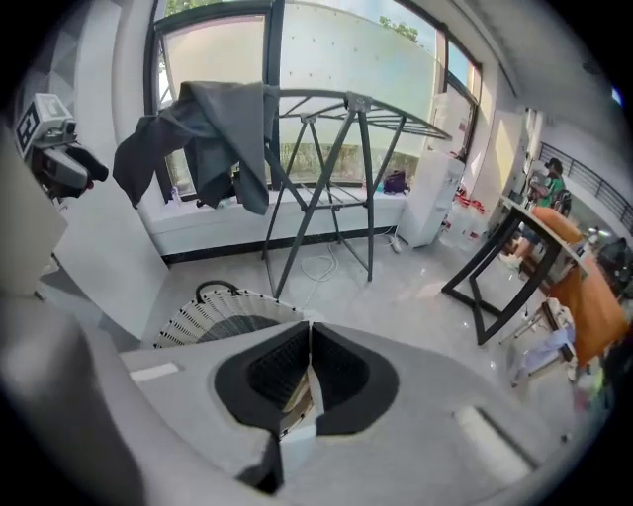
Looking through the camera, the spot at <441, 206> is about 99.6 centimetres away.
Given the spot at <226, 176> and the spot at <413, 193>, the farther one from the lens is the spot at <413, 193>.
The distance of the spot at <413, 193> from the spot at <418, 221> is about 25.8 centimetres.
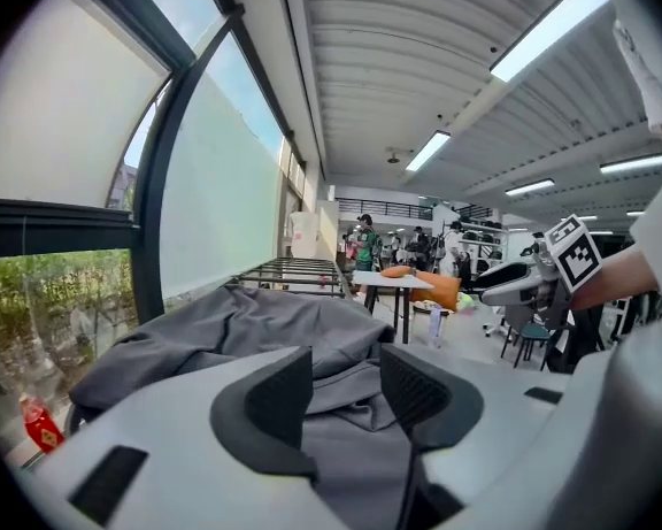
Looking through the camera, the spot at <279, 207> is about 208.9 centimetres away.
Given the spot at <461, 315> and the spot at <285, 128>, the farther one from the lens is the spot at <461, 315>.
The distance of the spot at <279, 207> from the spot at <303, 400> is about 224.6 centimetres.
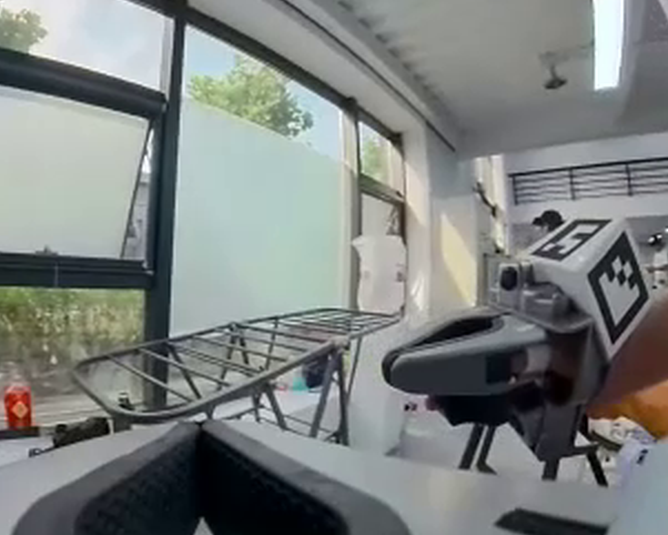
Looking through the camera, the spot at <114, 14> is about 112.7 centimetres away.
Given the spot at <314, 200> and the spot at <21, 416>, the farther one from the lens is the spot at <314, 200>.
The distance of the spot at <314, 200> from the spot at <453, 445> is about 191.5 centimetres.
